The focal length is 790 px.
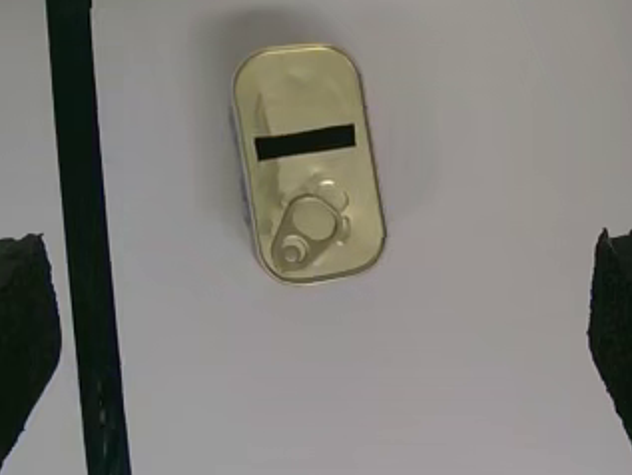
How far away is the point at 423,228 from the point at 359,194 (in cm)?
6.3

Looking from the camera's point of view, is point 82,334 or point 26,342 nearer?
point 26,342

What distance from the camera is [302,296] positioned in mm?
374

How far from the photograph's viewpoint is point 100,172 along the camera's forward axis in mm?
360

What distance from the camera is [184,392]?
362 mm

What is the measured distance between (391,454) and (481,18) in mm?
223

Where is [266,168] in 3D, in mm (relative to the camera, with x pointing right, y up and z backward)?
(-20, 29, -329)

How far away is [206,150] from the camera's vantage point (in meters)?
0.369

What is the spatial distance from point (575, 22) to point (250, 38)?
0.175 m

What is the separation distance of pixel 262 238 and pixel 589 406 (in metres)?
0.198

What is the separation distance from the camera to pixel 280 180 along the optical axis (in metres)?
0.330

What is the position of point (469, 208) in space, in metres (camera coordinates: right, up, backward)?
(0.078, 0.015, -0.392)

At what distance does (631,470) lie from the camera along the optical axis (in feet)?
1.317

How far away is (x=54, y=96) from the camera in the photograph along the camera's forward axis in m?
0.358

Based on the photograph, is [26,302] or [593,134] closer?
[26,302]

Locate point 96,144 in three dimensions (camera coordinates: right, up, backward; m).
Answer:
(-0.098, 0.042, -0.360)

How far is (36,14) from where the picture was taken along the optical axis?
1.175ft

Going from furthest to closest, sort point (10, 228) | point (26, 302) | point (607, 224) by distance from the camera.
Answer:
point (607, 224) > point (10, 228) > point (26, 302)

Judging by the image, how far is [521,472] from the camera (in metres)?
0.390

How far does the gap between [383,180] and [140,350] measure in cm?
13.8

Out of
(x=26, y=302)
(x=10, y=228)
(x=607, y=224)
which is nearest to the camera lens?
(x=26, y=302)

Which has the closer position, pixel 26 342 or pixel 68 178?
pixel 26 342

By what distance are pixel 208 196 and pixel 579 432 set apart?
0.727 feet
